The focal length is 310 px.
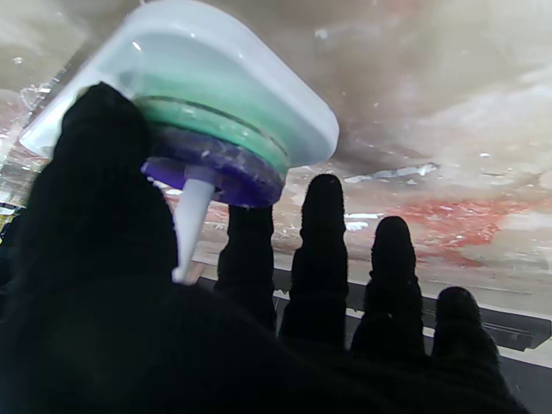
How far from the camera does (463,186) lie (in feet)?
0.487

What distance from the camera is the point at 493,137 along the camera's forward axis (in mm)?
108

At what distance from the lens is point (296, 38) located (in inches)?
3.42

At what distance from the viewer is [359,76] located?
95 mm

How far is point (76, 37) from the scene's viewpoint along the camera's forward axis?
111 millimetres

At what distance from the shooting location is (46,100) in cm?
16.8

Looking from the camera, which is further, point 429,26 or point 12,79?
point 12,79

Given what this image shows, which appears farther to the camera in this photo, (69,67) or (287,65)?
(69,67)

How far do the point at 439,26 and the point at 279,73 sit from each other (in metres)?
0.043

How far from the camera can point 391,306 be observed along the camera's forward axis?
0.120 metres

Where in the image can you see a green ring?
(210,118)

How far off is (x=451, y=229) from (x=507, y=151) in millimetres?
116

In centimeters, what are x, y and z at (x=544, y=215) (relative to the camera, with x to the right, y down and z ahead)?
(14.7, 0.5, 16.0)

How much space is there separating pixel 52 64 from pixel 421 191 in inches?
7.11

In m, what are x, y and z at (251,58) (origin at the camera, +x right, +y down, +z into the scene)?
(-0.006, -0.040, 0.086)

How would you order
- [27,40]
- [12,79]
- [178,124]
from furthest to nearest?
[12,79] → [27,40] → [178,124]

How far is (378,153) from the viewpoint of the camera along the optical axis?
0.138 m

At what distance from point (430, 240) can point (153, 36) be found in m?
0.246
